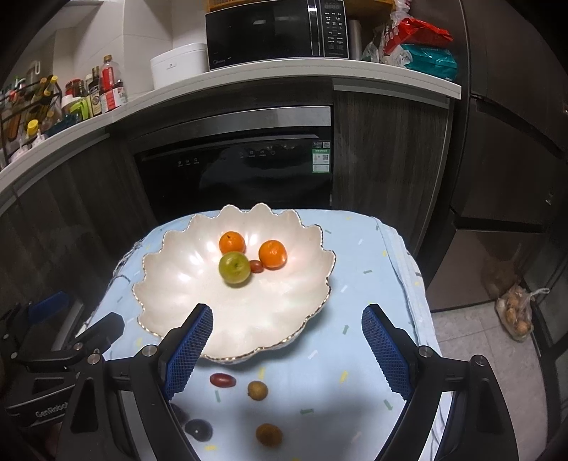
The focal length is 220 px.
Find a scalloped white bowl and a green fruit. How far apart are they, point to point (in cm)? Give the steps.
Scalloped white bowl: at (263, 314), depth: about 28.3 cm
Green fruit: at (233, 265), depth: about 30.2 cm
Difference in the image plane: about 7.9 cm
Depth difference = 30.2 - 28.3 = 1.9 cm
Total distance = sqrt(difference in the image plane^2 + depth difference^2) = sqrt(7.9^2 + 1.9^2) = 8.1 cm
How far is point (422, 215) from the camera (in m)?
0.58
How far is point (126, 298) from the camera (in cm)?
30.8
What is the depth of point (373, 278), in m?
0.32
